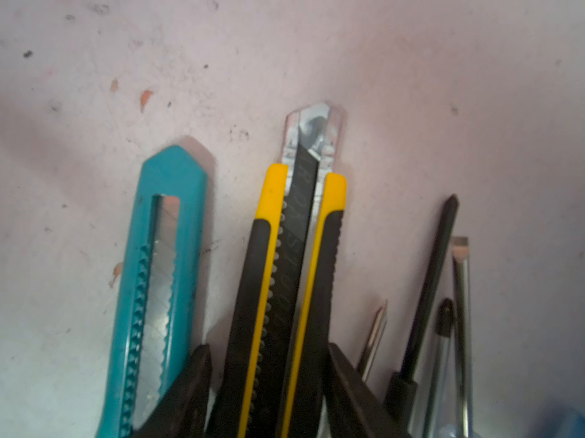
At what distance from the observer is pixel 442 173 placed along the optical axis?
3.95 inches

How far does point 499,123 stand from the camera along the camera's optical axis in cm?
10.2

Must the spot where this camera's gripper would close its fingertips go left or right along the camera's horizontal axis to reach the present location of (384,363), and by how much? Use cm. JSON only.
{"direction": "right", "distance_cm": 4.8}

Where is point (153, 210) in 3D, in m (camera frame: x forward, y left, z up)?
(0.083, 0.050, 0.003)

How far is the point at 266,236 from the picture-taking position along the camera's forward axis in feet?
0.273

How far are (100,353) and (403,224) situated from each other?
129mm

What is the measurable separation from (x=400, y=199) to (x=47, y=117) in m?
0.139

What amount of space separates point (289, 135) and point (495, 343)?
0.110 meters

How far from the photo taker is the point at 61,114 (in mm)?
84

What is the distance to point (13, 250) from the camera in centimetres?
8.5

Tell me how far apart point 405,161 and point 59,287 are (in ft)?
0.469

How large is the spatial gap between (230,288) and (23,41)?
4.68 inches

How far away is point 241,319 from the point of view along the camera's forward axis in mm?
79

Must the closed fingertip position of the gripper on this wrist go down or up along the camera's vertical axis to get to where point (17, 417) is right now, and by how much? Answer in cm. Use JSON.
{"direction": "down", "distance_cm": 2.7}

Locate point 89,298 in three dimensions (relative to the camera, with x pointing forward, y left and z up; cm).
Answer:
(8.9, 8.1, -3.0)

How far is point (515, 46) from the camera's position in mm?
101

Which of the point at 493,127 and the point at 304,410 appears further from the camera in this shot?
the point at 493,127

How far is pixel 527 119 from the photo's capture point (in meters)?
0.103

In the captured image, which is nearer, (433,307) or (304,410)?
(304,410)

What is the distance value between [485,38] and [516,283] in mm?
87

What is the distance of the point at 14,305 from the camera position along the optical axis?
8.6 centimetres

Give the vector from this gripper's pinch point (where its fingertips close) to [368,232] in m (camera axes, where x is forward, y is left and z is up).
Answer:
(0.005, -0.041, 0.045)

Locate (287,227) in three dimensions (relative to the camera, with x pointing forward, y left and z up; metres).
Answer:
(0.087, 0.002, -0.003)

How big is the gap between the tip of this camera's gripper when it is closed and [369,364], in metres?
0.042
